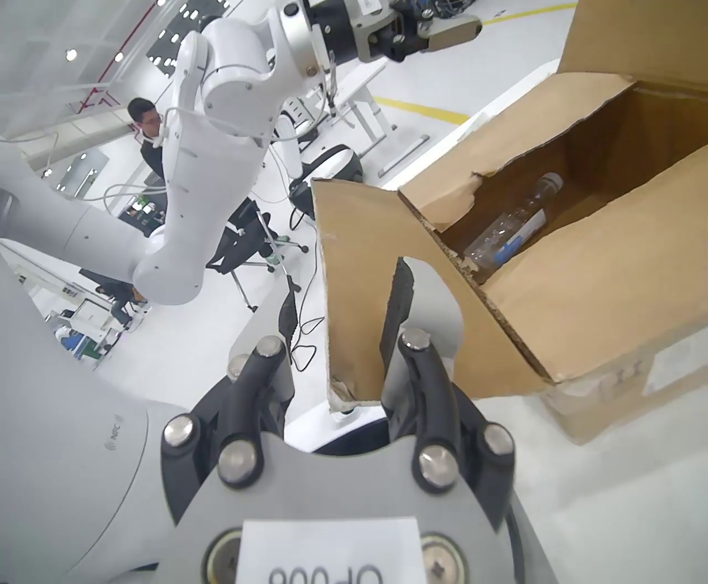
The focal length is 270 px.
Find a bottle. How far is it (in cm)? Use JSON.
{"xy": [498, 244], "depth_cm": 32.3}
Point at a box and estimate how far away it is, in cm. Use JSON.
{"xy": [610, 285], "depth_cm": 13.9}
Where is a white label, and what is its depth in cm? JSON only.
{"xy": [367, 550], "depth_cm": 4.5}
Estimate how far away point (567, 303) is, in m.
0.150
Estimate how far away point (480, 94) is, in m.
1.871
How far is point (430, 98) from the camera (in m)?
2.406
